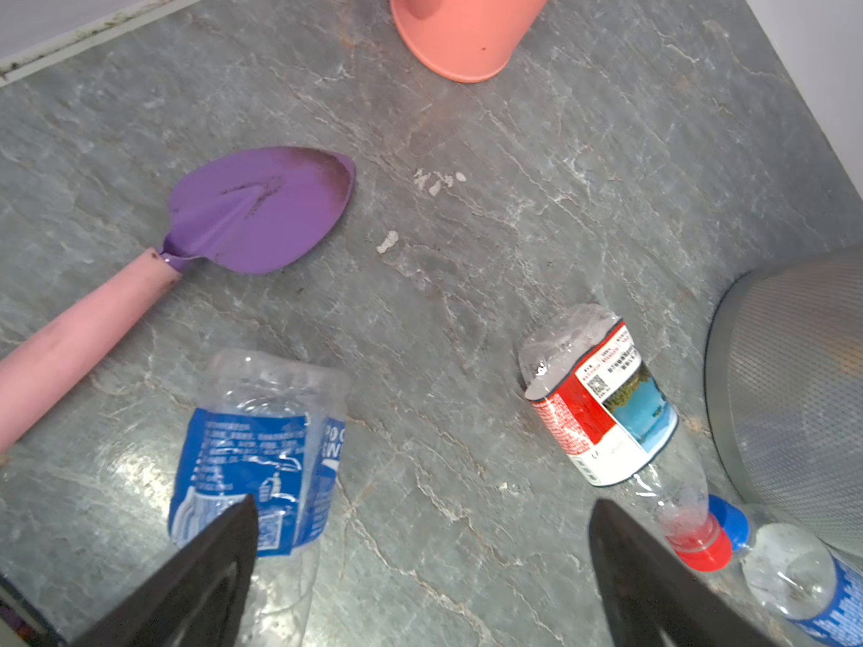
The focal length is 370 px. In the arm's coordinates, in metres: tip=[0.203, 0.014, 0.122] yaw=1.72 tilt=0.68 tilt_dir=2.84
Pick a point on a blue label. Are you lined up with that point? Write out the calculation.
Blue label: pixel (242, 453)
Where the gripper would land if lowered straight down: (338, 442)
Gap right in the image ≈ -0.044 m
Gap up in the image ≈ 0.009 m (as if seen from straight overhead; perspective puts the point's pixel below the landing spot)
Image right, in the arm's axes = (cos(yaw), sin(yaw)) = (cos(1.72), sin(1.72)) = (-0.149, 0.989)
Image up, in the arm's axes = (-sin(yaw), cos(yaw)) = (-0.989, -0.149)
Move = gap right * image right + gap up * image up = -0.044 * (-0.149, 0.989) + 0.009 * (-0.989, -0.149) = (-0.002, -0.045) m
Target = tip + move = (0.203, 0.014) + (-0.002, -0.045) = (0.201, -0.031) m
Distance to move = sqrt((-0.002)^2 + (-0.045)^2) = 0.045 m
Lined up (within 0.02 m)? 0.045 >= 0.02, so no
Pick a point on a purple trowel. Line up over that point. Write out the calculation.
Purple trowel: pixel (253, 207)
Where the gripper would land if lowered straight down: (338, 442)
Gap right in the image ≈ -0.048 m
Gap up in the image ≈ 0.112 m
Image right, in the arm's axes = (cos(yaw), sin(yaw)) = (cos(1.72), sin(1.72)) = (-0.149, 0.989)
Image up, in the arm's axes = (-sin(yaw), cos(yaw)) = (-0.989, -0.149)
Move = gap right * image right + gap up * image up = -0.048 * (-0.149, 0.989) + 0.112 * (-0.989, -0.149) = (-0.104, -0.064) m
Target = tip + move = (0.203, 0.014) + (-0.104, -0.064) = (0.099, -0.050) m
Distance to move = sqrt((-0.104)^2 + (-0.064)^2) = 0.122 m
Lined up to begin with (within 0.02 m)? 0.122 >= 0.02, so no
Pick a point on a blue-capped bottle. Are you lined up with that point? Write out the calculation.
Blue-capped bottle: pixel (838, 600)
Where the gripper would land if lowered straight down: (338, 442)
Gap right in the image ≈ 0.308 m
Gap up in the image ≈ -0.100 m
Image right, in the arm's axes = (cos(yaw), sin(yaw)) = (cos(1.72), sin(1.72)) = (-0.149, 0.989)
Image up, in the arm's axes = (-sin(yaw), cos(yaw)) = (-0.989, -0.149)
Move = gap right * image right + gap up * image up = 0.308 * (-0.149, 0.989) + (-0.100) * (-0.989, -0.149) = (0.053, 0.320) m
Target = tip + move = (0.203, 0.014) + (0.053, 0.320) = (0.256, 0.334) m
Distance to move = sqrt(0.053^2 + 0.320^2) = 0.324 m
Lined up (within 0.02 m)? 0.324 >= 0.02, so no
